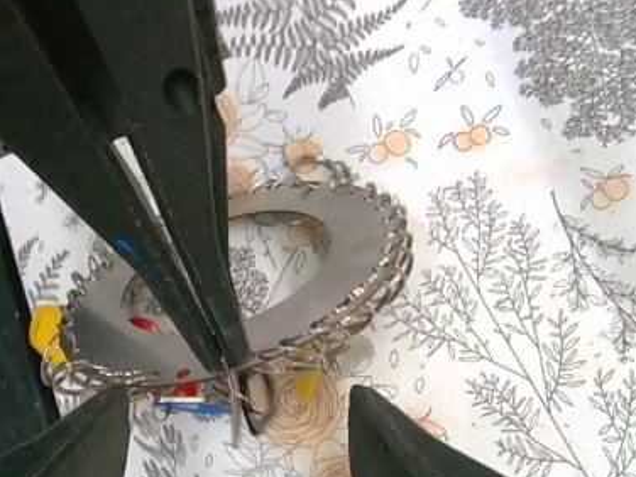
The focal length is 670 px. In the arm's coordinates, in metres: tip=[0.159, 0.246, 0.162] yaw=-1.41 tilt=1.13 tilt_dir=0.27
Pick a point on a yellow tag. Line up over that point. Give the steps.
Yellow tag: pixel (41, 328)
Where the gripper would land: (319, 439)
Error right in the image ~ -0.129 m
Error up in the image ~ 0.052 m
Image right, in the arm's axes = (cos(yaw), sin(yaw)) = (cos(-1.41), sin(-1.41)) = (0.160, -0.987)
Image up, in the arm's axes = (-sin(yaw), cos(yaw)) = (0.987, 0.160)
Move = error right * image right + error up * image up = -0.129 * (0.160, -0.987) + 0.052 * (0.987, 0.160) = (0.031, 0.136) m
New position = tip + move = (0.159, 0.246) + (0.031, 0.136) = (0.190, 0.382) m
Distance to move = sqrt(0.031**2 + 0.136**2) = 0.139 m
Lined up already (within 0.02 m)? 0.139 >= 0.02, so no
